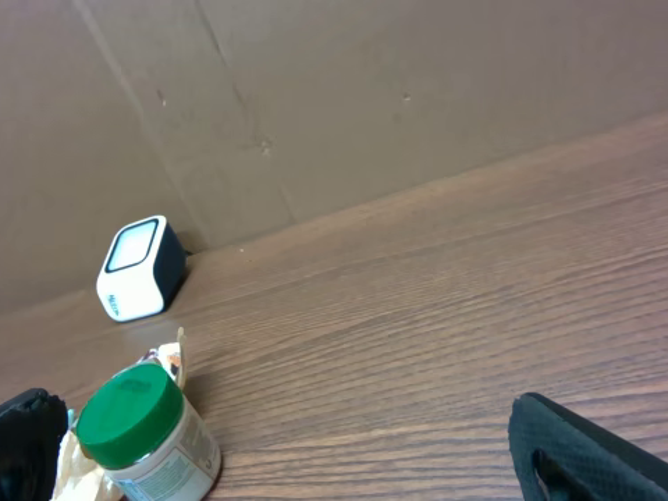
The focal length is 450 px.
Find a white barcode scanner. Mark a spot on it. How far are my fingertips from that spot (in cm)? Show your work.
Where the fingertips would meet: pixel (294, 414), depth ~ 9.5 cm
White barcode scanner: pixel (139, 277), depth ~ 55.7 cm
Ahead = object depth - fingertip depth = 55.7 - 9.5 = 46.2 cm
Right of the fingertips ~ -19.1 cm
Down from the fingertips ~ 0.1 cm
Straight-line distance = sqrt(ahead**2 + right**2 + down**2) = sqrt(46.2**2 + (-19.1)**2 + 0.1**2) = 50.0 cm
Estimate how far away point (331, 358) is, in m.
0.38
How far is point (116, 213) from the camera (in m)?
0.70
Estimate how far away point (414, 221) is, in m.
0.52
